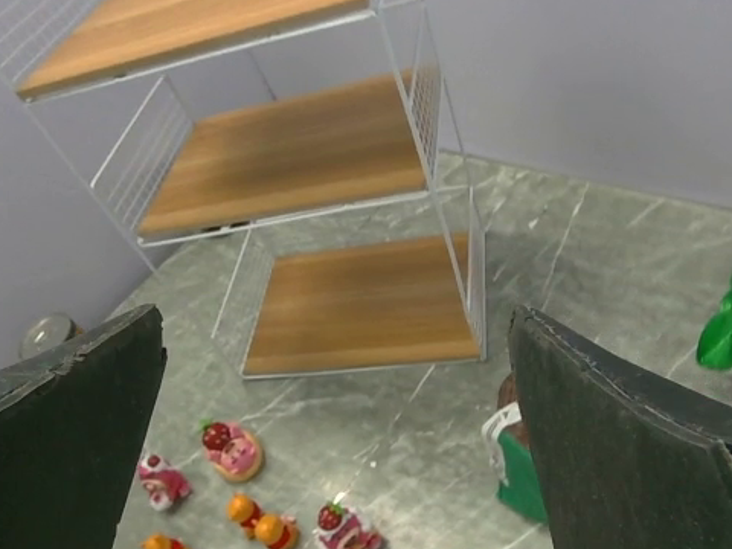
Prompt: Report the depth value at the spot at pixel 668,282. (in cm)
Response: Roughly 64.7 centimetres.

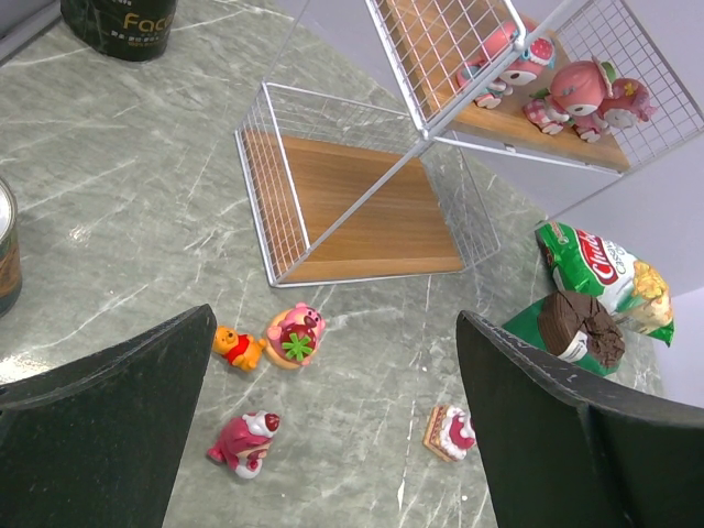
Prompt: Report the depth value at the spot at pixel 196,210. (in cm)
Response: Roughly 43.1 centimetres.

